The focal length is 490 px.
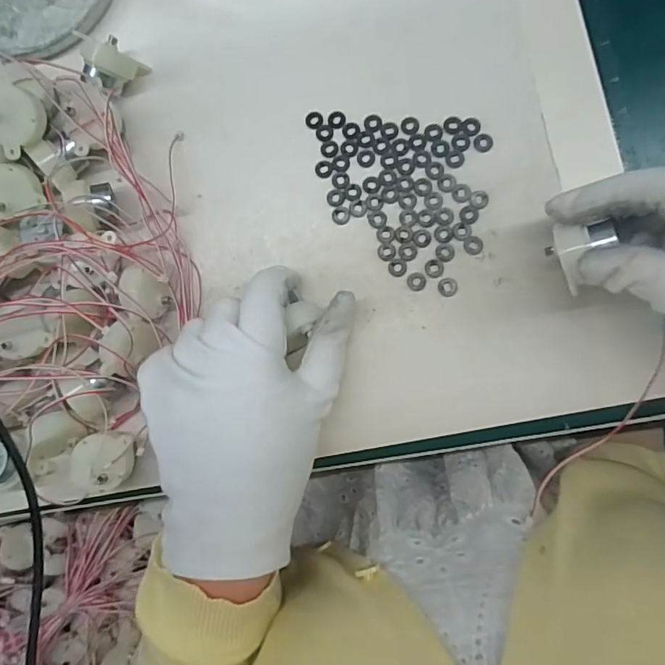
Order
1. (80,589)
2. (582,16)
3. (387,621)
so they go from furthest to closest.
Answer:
(80,589), (582,16), (387,621)

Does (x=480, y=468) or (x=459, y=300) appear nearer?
(x=459, y=300)

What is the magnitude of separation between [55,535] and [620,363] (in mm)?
435

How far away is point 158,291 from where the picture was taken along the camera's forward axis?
276 millimetres

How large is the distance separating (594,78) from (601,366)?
16.2cm

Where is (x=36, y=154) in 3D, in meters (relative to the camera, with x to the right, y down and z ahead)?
(-0.169, -0.102, 0.260)

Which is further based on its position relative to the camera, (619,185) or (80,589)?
(80,589)

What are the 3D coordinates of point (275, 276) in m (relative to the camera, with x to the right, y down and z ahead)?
(-0.031, -0.031, 0.257)

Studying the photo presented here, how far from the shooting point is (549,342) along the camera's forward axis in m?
0.28

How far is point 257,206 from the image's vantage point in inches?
11.40

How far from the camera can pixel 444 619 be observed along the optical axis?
219mm

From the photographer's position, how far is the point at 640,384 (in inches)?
11.14

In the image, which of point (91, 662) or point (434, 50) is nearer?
point (434, 50)

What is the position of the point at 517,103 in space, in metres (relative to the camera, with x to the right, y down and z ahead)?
(0.106, -0.133, 0.281)

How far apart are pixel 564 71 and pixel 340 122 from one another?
0.425 ft

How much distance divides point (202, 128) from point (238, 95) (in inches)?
1.21

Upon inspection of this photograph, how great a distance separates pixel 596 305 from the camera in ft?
0.93

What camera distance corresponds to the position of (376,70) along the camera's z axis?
0.932 feet

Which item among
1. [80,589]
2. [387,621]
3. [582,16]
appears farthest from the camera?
[80,589]

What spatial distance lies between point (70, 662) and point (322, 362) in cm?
35.3

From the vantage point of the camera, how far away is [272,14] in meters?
0.29

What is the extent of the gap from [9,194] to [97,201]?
0.176 feet

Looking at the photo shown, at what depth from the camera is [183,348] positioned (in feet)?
0.81
